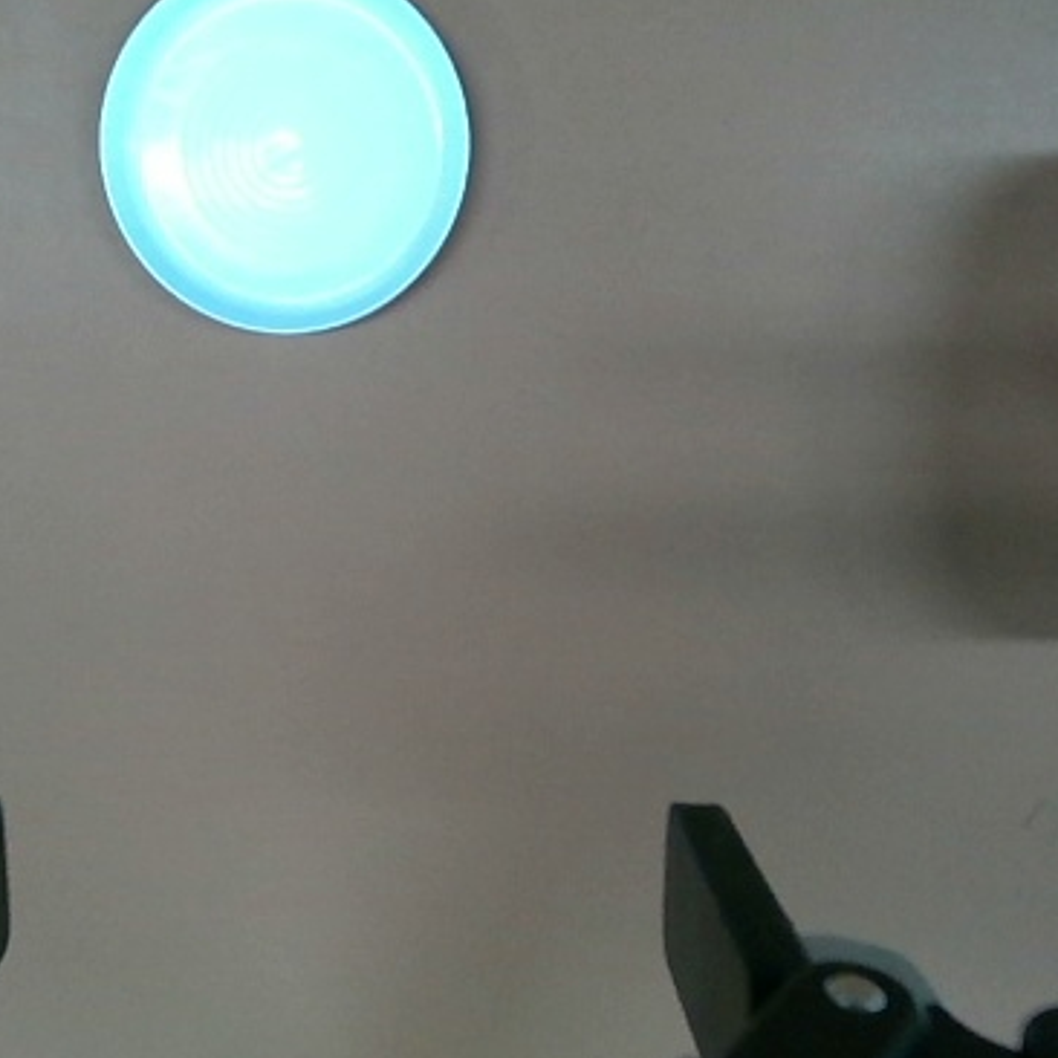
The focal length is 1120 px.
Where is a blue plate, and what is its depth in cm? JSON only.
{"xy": [284, 114], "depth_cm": 56.5}
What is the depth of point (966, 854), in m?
0.630
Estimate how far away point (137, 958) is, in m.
0.660
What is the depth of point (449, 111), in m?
0.556
